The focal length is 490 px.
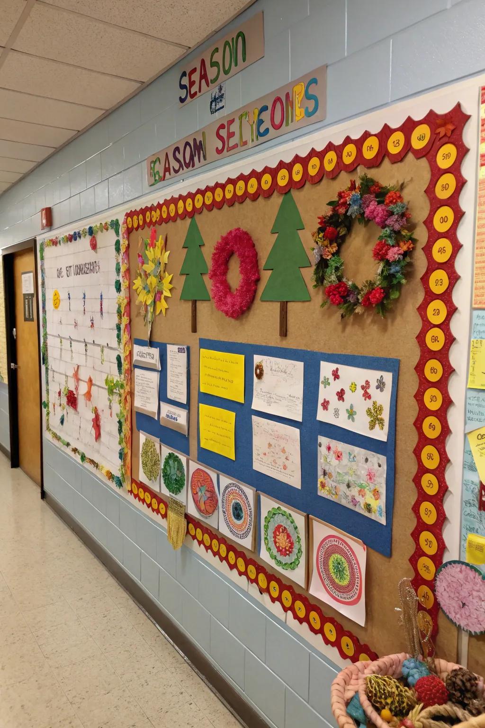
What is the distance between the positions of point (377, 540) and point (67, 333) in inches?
106

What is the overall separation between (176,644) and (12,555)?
150 centimetres

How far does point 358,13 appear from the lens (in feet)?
4.18

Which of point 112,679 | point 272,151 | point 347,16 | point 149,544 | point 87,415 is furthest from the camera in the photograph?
point 87,415

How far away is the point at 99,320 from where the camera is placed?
2881 mm

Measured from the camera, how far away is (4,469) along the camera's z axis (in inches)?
195

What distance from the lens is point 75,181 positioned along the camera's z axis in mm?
3182

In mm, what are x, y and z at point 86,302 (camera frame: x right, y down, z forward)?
(-955, -376, 3025)

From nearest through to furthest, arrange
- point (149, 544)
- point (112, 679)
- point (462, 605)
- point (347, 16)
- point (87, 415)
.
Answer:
1. point (462, 605)
2. point (347, 16)
3. point (112, 679)
4. point (149, 544)
5. point (87, 415)

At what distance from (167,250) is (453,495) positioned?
60.6 inches

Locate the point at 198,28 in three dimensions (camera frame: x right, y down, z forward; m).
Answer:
(-0.16, -1.21, 1.77)

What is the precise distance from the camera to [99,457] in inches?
119

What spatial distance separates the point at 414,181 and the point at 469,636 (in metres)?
1.04

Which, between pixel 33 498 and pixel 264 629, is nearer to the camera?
pixel 264 629

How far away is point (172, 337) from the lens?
7.18ft

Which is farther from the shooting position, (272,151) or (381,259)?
(272,151)

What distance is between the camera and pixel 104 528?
304cm

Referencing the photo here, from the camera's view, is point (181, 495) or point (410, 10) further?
point (181, 495)

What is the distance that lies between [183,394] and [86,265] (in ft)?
4.47

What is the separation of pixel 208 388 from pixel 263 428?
1.15 ft

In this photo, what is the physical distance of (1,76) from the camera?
2.26 m

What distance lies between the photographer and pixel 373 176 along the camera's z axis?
1.25 meters

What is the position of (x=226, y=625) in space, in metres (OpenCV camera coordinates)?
(-0.06, 1.04, 1.97)
